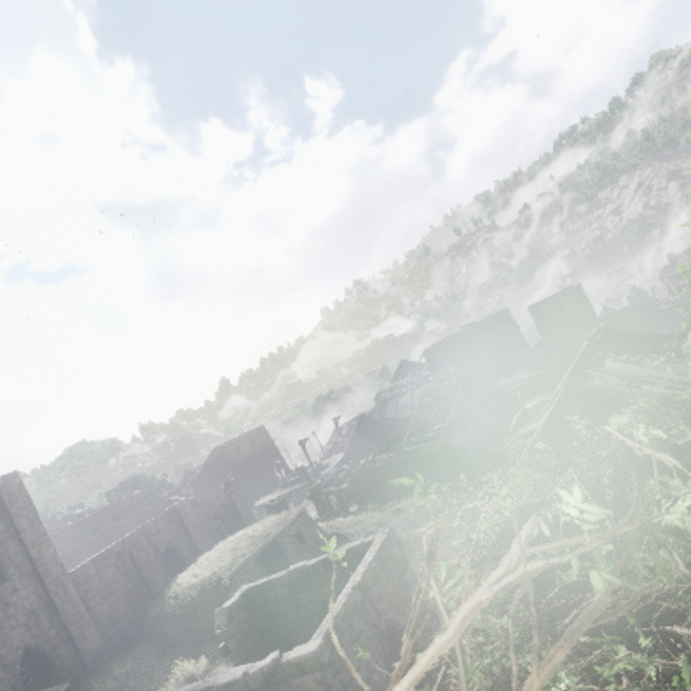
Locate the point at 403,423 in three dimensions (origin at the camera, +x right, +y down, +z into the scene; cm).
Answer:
(574, 755, 5217)

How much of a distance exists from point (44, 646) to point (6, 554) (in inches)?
189

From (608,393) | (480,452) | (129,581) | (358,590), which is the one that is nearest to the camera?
(358,590)

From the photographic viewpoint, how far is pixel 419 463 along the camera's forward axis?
40.3 meters

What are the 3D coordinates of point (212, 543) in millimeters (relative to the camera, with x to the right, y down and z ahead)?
(-9094, 13971, 39290)

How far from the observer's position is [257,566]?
29800mm

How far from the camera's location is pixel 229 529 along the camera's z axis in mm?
41749

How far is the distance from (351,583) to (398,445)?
2919 cm

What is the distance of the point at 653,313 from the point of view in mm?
53173

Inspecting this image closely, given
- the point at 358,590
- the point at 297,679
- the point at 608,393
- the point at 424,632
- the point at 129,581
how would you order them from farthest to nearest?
the point at 129,581 > the point at 608,393 > the point at 424,632 > the point at 358,590 > the point at 297,679

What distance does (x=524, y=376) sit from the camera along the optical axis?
2311 inches

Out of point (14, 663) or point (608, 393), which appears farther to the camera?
point (14, 663)

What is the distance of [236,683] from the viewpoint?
12.2 metres

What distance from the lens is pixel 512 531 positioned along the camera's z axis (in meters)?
4.52

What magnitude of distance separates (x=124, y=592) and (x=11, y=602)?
6.27 m

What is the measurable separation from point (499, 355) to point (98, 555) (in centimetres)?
5215

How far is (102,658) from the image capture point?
2906 cm

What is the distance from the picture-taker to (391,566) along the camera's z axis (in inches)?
628

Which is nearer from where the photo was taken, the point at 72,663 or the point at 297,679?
the point at 297,679

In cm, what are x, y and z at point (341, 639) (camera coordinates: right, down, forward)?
(-4, 669, 1245)

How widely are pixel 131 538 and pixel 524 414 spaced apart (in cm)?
2909

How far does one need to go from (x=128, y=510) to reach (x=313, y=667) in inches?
2146

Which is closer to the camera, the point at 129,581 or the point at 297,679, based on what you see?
the point at 297,679
